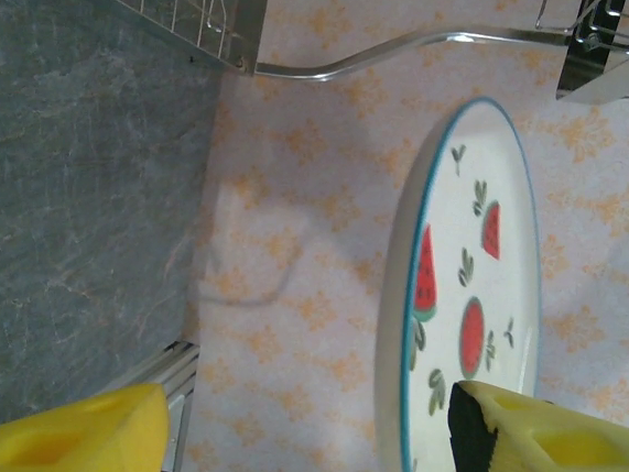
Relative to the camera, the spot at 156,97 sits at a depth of 15.6 in.
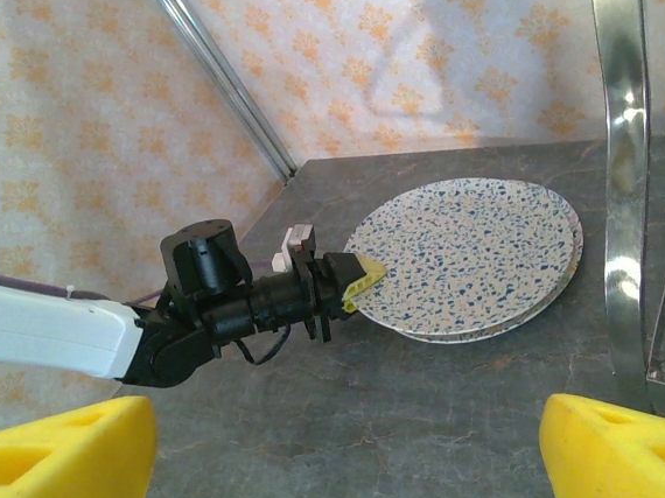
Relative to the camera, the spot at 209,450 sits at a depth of 20.9 in.
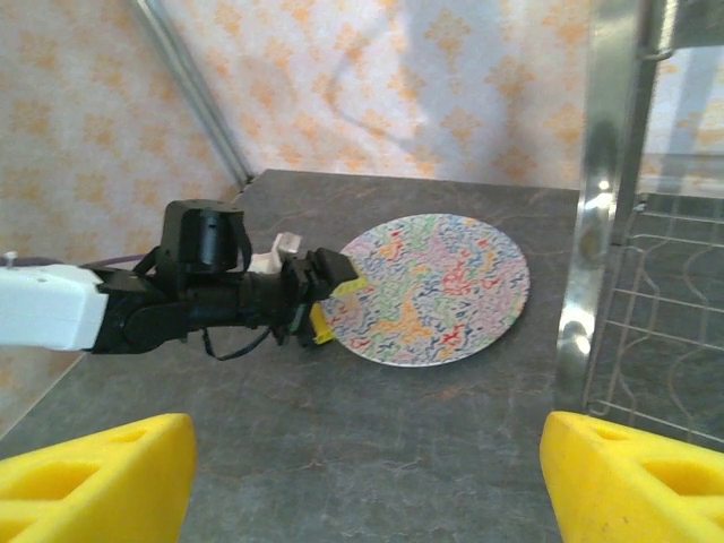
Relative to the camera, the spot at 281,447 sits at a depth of 18.2 in.
